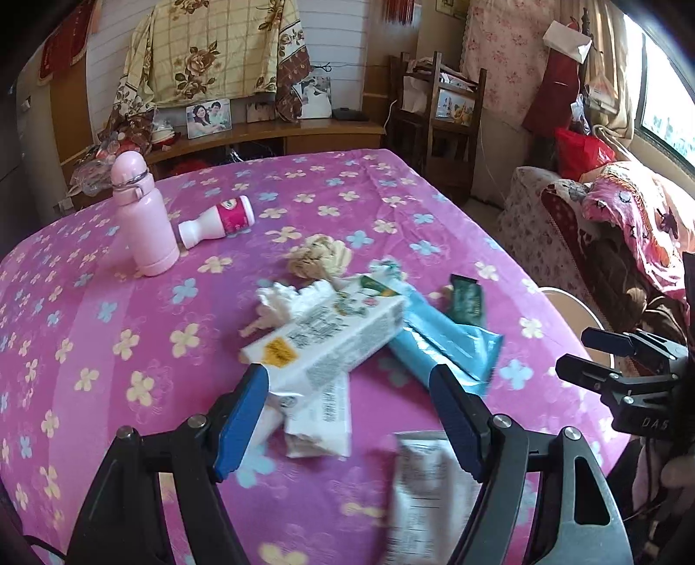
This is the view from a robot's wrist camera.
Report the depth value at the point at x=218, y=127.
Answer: The point at x=218, y=127 sits about 1088 mm away.
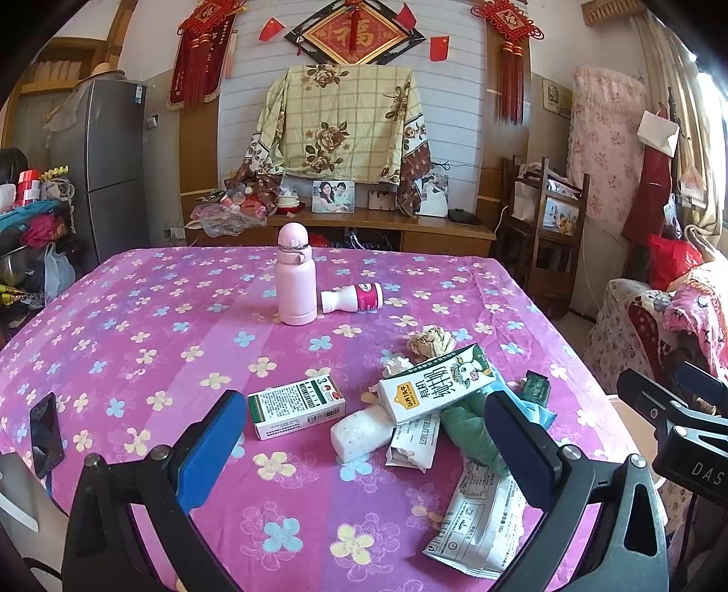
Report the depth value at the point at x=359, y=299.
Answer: The point at x=359, y=299 sits about 491 mm away.
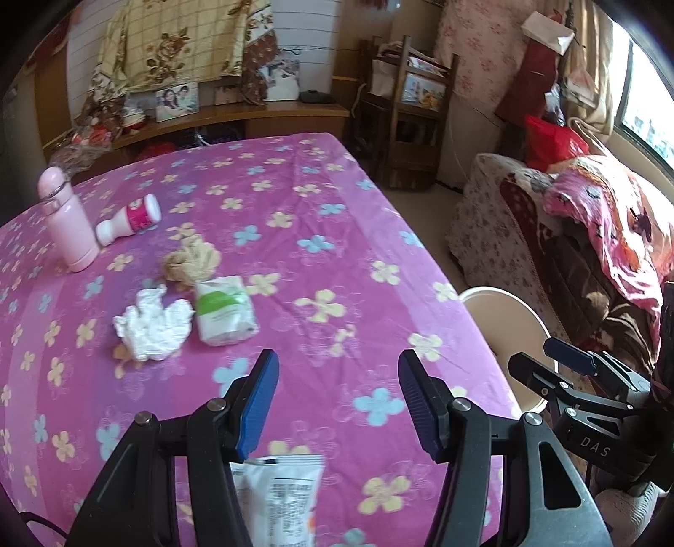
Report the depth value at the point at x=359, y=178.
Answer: The point at x=359, y=178 sits about 481 mm away.
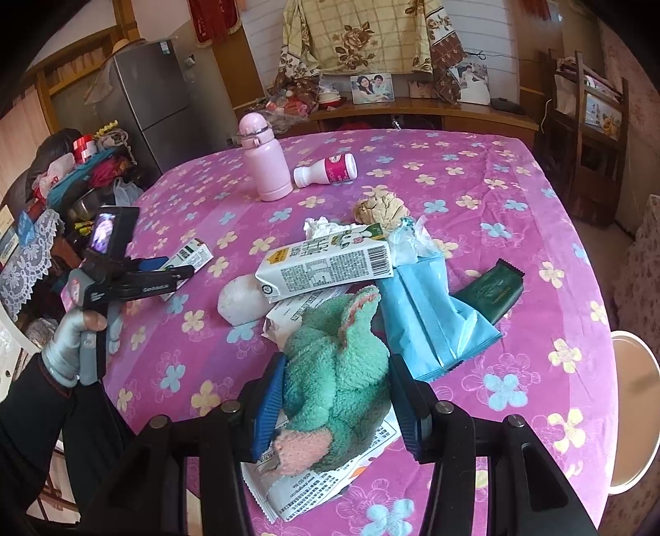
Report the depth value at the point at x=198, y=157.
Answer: The point at x=198, y=157 sits about 1594 mm away.
